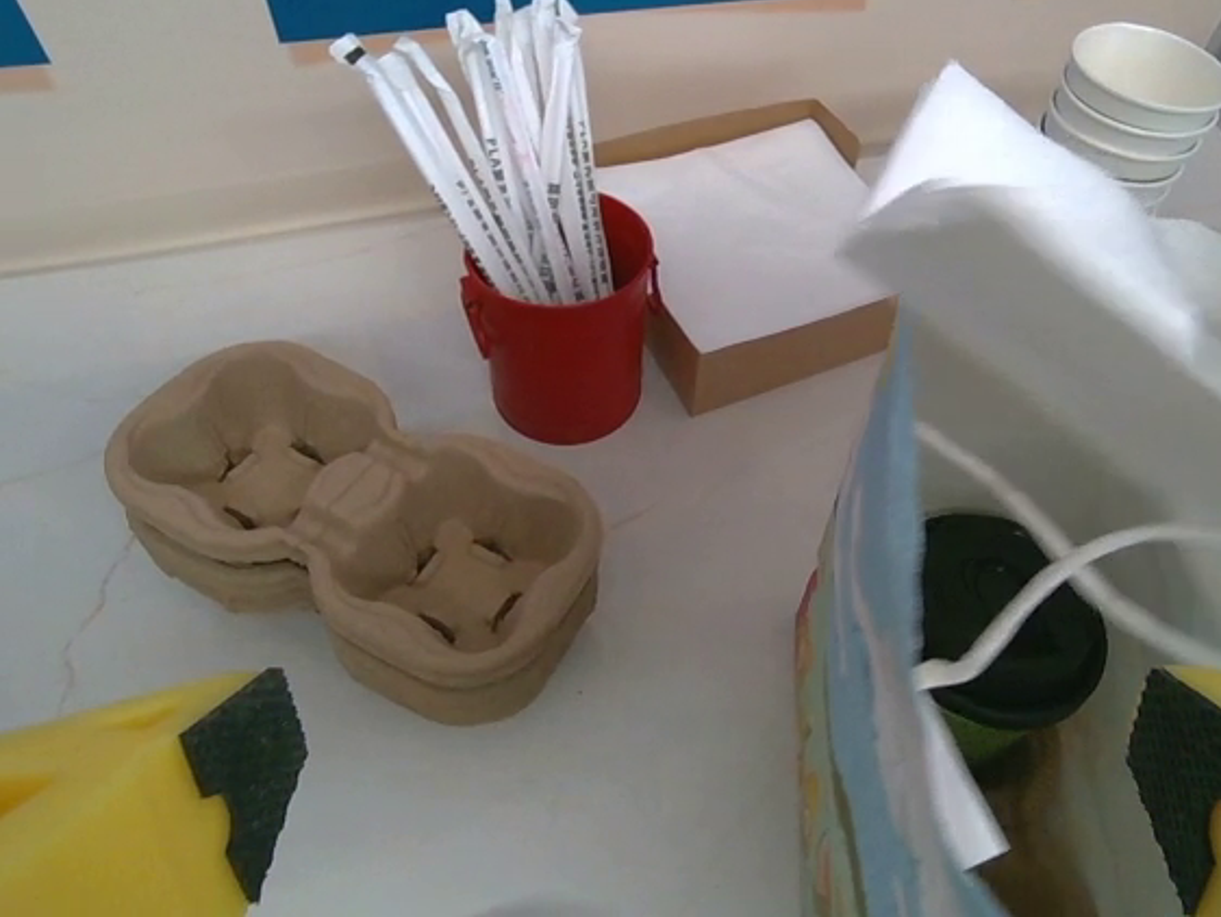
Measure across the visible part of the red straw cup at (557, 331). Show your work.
Real size ≈ 9.9 cm
Endpoints: (484, 356), (655, 299)
Size in pixels = √((655 − 484)² + (356 − 299)²) = 180 px
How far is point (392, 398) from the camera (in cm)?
51.8
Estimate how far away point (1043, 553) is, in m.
0.34
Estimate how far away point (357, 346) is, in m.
0.54
